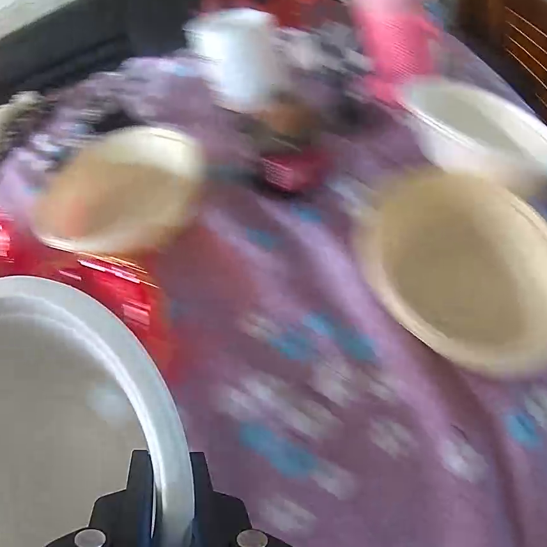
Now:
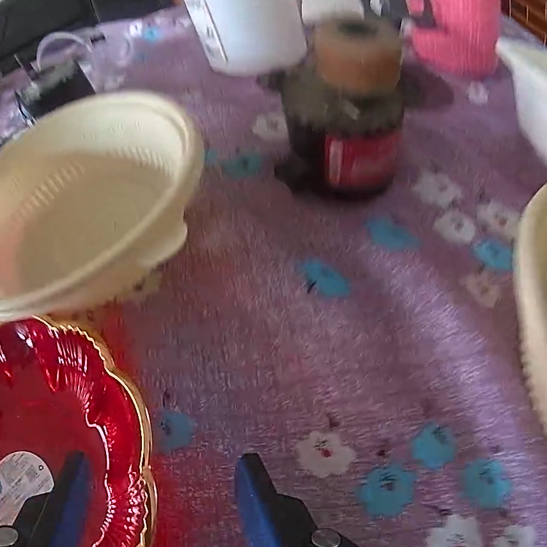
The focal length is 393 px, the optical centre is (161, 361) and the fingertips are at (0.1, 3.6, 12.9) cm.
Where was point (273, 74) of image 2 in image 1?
[248, 119]
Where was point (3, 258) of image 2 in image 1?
[75, 221]
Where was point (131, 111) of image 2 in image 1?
[162, 139]
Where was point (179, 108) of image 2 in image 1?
[193, 136]
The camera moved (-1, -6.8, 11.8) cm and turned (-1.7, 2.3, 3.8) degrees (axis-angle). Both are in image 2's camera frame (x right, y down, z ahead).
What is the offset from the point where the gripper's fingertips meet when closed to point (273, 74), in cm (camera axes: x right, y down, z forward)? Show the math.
Same point in image 1: (248, 119)
Lens distortion: too large to triangulate
Estimated depth ≈ 13.9 cm
Right of the camera ≈ 5.1 cm
Down from the camera ≈ -13.1 cm
Offset = (right, down, depth) - fingertips = (5.1, -13.1, 13.9) - (0.1, 3.6, 12.9) = (5.0, -16.7, 1.0) cm
Is that point where the fingertips would close? no
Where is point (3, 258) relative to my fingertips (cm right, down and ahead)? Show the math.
Same point in image 1: (75, 221)
Lens distortion: noticeable, but triangulation still works here
Corrected for the turn = (75, 221) rotated by (1.7, -2.3, -3.8) degrees = (48, 213)
Parallax in x = 48 - 3 = 45 px
Pixels from centre = 48 - 161 = -113 px
Depth = (focal length · move right - pixels from centre · move ahead) / parallax = (393 · (-1) - (-113) · 11.8) / 45 = (-393 - (-1333.4)) / 45 = 940.4 / 45 = 20.9 cm
Right of the camera ≈ -9.1 cm
Down from the camera ≈ -5.9 cm
Offset = (right, down, depth) - fingertips = (-9.1, -5.9, 20.9) - (0.1, 3.6, 12.9) = (-9.2, -9.5, 8.0) cm
Is that point where the fingertips would close? no
